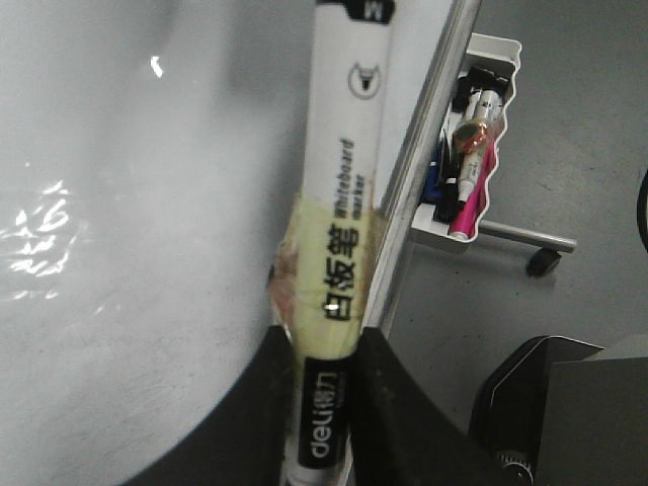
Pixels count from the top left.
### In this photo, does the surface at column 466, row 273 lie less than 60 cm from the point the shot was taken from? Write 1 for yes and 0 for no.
0

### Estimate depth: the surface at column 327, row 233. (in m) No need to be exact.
It's roughly 0.09 m from the lens.

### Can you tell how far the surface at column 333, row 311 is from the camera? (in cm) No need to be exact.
Roughly 9 cm from the viewpoint.

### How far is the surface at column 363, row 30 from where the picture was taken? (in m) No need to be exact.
That's 0.08 m.

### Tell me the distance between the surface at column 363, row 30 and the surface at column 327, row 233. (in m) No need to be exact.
I get 0.03 m.

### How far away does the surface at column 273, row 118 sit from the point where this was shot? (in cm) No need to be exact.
Approximately 19 cm.

